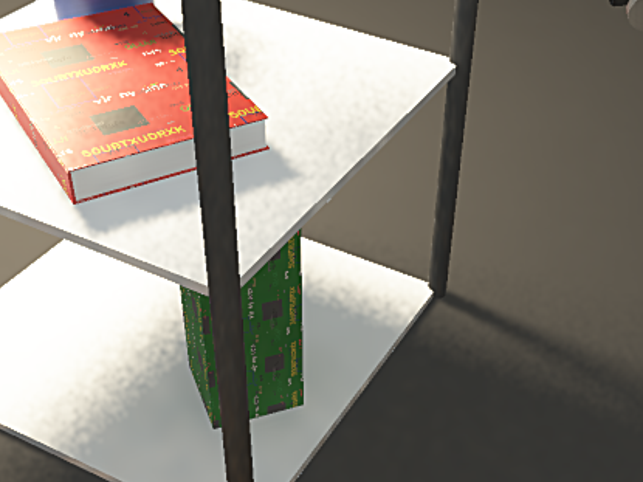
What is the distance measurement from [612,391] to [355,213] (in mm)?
323

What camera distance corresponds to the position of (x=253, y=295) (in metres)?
0.686

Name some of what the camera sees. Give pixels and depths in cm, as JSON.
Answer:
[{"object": "book", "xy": [109, 99], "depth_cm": 65.0}]

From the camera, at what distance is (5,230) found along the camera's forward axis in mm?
964

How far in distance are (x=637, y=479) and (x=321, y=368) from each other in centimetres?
26.5

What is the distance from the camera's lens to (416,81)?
72.6 cm

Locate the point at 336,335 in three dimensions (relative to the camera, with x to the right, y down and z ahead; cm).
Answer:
(1.3, 8.1, 83.6)

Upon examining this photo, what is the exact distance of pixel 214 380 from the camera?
2.367 feet

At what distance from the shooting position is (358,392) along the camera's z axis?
78.7cm

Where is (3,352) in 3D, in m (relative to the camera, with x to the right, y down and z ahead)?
(-0.258, 0.092, 0.820)

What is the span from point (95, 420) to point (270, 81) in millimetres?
289

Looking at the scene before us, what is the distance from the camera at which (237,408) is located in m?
0.580

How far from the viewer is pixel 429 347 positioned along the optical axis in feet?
2.739

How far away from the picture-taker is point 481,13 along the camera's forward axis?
136.4 cm
